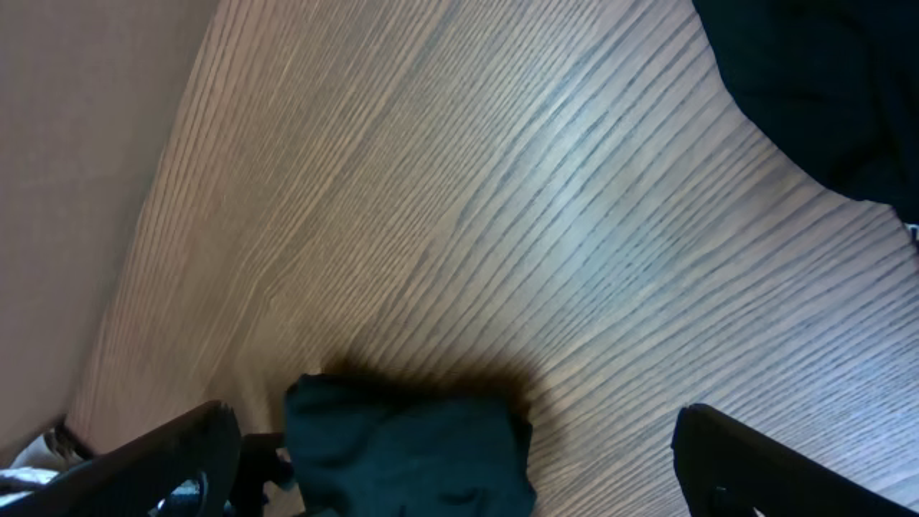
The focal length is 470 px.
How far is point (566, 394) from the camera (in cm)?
32.2
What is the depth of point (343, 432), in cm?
34.5
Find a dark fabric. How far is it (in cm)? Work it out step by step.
Position in the image: (407, 454)
Opposite edges: (287, 445), (527, 445)
Size in the image = 527 - 287 = 240 px
True size ~ 18.4 cm
Distance from the camera = focal length * true size / size in the image = 470 * 18.4 / 240 = 36.0 cm
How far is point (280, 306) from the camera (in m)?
0.416
